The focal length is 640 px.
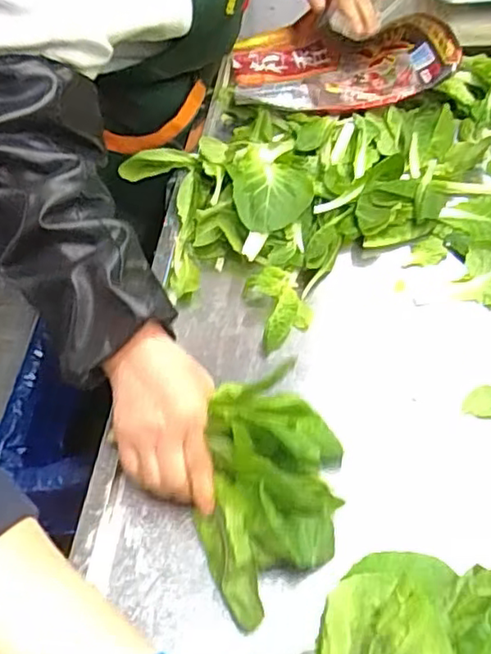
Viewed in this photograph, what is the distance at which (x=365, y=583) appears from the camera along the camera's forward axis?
32.5cm

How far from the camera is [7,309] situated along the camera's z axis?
1.708 m

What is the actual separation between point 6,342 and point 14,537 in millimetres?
1508

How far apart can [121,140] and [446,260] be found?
0.405 m

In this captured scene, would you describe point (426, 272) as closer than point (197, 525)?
No

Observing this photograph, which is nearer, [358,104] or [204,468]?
[204,468]

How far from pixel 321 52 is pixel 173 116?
0.876 ft

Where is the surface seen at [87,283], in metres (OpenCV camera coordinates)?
(-0.125, -0.035, 0.507)

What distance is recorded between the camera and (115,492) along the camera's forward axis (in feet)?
1.877

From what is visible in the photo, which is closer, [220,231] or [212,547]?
[212,547]

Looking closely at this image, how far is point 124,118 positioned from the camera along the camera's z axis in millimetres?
755

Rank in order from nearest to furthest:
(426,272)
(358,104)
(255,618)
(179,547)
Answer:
(255,618), (179,547), (426,272), (358,104)

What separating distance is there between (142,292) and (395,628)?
0.318m

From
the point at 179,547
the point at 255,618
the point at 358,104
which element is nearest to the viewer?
the point at 255,618

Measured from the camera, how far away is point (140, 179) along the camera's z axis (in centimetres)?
74.6

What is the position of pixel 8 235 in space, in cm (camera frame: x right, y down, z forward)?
(-19.5, -7.6, 52.9)

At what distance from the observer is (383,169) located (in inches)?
28.01

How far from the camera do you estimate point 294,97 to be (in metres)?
0.813

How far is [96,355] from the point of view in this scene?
1.642ft

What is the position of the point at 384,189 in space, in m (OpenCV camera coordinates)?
(0.155, -0.154, 0.705)

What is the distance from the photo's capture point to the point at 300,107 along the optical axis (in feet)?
2.626

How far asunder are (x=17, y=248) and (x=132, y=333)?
0.119 metres

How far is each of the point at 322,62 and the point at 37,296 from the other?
58.7 centimetres
